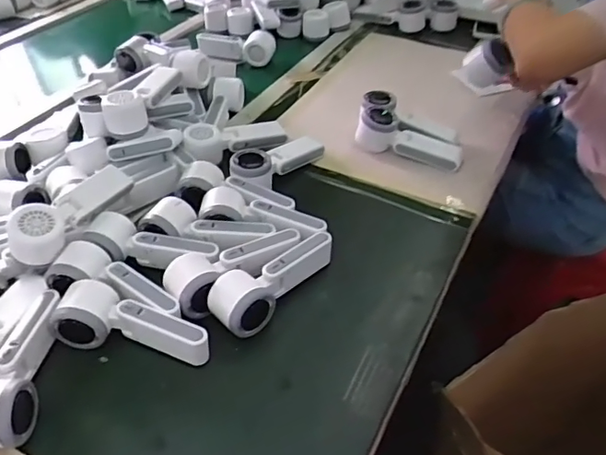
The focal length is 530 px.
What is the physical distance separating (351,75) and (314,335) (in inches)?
21.82

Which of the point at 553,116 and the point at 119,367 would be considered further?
the point at 553,116

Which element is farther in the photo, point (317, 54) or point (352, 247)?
point (317, 54)

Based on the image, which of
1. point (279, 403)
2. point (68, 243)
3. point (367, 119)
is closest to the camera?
point (279, 403)

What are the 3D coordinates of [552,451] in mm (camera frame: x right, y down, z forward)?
(526, 473, 1114)

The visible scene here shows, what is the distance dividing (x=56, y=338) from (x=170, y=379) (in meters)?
0.135

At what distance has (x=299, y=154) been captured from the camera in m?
0.771

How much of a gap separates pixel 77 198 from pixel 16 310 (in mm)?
146

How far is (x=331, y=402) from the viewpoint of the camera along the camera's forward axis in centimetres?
52.4

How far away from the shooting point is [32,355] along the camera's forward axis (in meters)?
0.525

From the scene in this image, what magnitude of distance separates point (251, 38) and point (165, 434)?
786 millimetres

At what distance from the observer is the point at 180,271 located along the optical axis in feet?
1.957

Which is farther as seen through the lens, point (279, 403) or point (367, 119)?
point (367, 119)

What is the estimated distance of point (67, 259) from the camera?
0.586 metres

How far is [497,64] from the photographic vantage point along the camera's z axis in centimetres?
74.3

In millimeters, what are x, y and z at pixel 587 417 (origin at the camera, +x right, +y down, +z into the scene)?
(539, 361, 1002)

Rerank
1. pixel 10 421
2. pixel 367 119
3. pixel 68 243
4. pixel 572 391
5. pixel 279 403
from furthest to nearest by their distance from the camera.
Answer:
pixel 572 391 → pixel 367 119 → pixel 68 243 → pixel 279 403 → pixel 10 421

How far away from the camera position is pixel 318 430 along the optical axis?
1.644 ft

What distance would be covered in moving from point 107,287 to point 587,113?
2.307 ft

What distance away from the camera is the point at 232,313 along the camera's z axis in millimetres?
543

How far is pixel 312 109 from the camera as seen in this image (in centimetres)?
93.8

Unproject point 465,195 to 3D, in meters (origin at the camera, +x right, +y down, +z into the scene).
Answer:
(0.234, -0.046, 0.761)

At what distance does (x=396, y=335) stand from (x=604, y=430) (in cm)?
68.4
